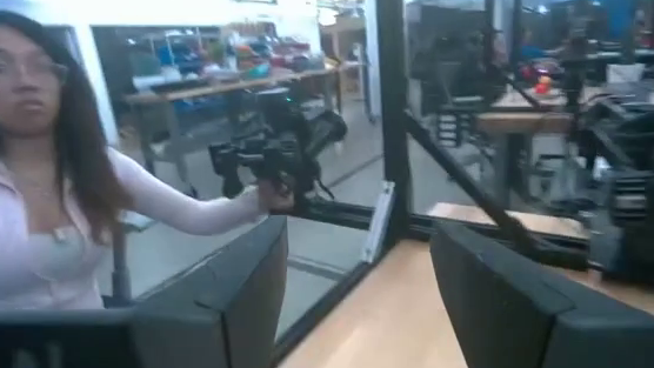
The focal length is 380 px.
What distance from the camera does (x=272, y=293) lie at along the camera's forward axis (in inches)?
3.62

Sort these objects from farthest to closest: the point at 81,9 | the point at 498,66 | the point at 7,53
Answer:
the point at 81,9, the point at 498,66, the point at 7,53

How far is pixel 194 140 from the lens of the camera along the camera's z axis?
13.255 ft

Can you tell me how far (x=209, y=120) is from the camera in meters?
4.132

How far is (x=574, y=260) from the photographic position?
22.12 inches

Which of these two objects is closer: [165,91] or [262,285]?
[262,285]

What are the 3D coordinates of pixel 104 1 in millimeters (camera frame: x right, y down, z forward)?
(-2260, -1849, 3800)

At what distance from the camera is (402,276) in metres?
0.597

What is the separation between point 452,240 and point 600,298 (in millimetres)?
32

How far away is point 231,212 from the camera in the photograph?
753 millimetres

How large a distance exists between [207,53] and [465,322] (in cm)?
483.6

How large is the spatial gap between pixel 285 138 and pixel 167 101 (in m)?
3.389

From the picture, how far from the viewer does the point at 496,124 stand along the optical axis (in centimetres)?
172.1

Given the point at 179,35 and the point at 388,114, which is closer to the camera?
the point at 388,114

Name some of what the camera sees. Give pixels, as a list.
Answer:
- person [35,172]

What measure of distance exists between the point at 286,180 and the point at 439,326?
371 mm

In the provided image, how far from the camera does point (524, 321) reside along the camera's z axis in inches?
2.64

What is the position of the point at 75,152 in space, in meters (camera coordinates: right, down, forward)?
(-0.442, -0.056, 0.663)
